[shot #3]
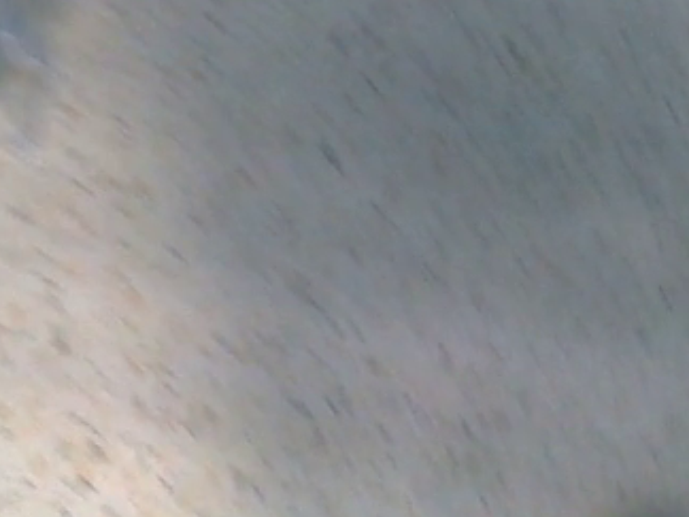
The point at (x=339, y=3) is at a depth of 0.23 m.
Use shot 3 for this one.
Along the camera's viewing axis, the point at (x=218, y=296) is 0.22 m out.
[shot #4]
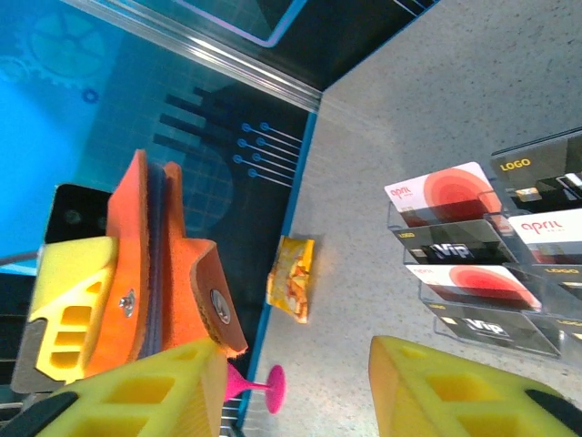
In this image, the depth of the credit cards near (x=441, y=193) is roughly 0.25 m.
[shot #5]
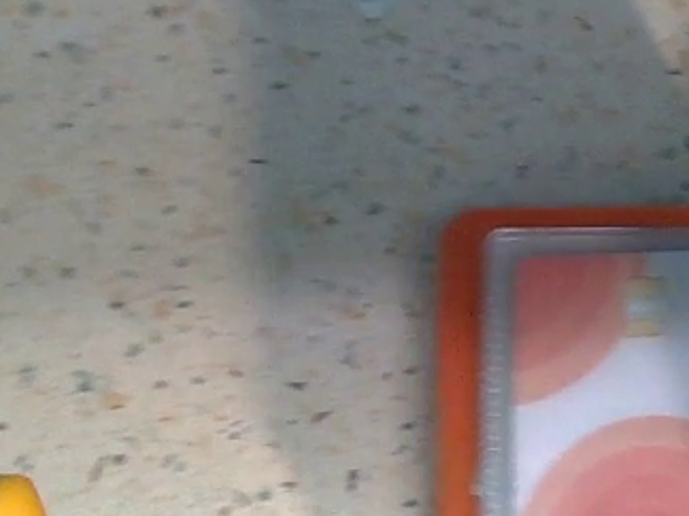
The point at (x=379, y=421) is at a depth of 0.17 m.
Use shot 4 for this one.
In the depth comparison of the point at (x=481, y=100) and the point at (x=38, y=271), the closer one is the point at (x=38, y=271).
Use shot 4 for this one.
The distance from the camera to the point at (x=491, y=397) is 0.06 m.
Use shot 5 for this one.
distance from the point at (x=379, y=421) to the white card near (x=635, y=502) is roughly 0.05 m
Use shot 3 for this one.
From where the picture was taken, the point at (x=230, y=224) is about 0.22 m away.
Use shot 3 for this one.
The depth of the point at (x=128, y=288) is 0.22 m.
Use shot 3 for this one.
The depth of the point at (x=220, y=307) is 0.22 m.
